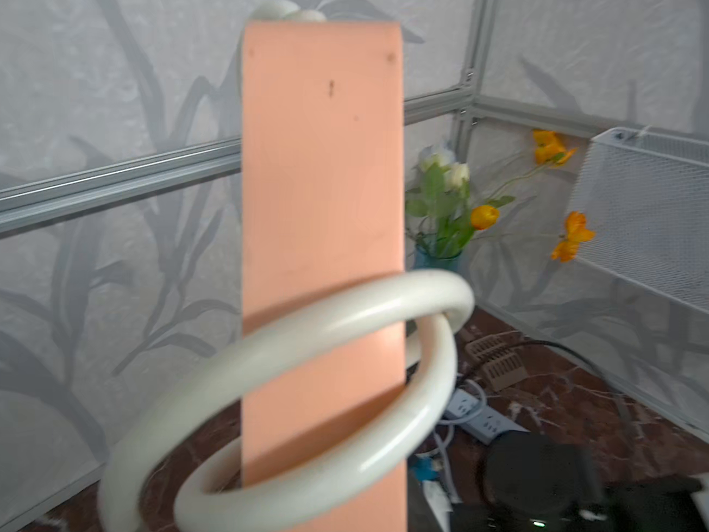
**Which is closer to the camera if you compare pixel (578, 398) and pixel (371, 461)? Reply in plain English.**
Out of pixel (578, 398) and pixel (371, 461), closest to the camera is pixel (371, 461).

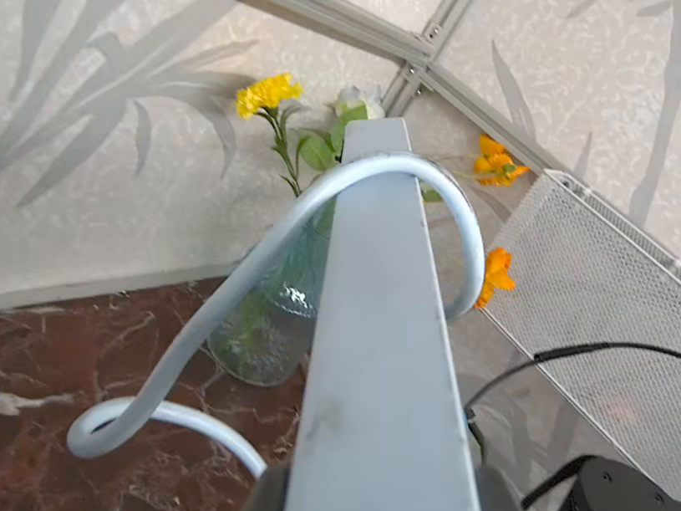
**Which is closer to the camera if you compare pixel (85, 142) and pixel (583, 507)? Reply in plain English.**
Out of pixel (85, 142) and pixel (583, 507), closest to the camera is pixel (583, 507).

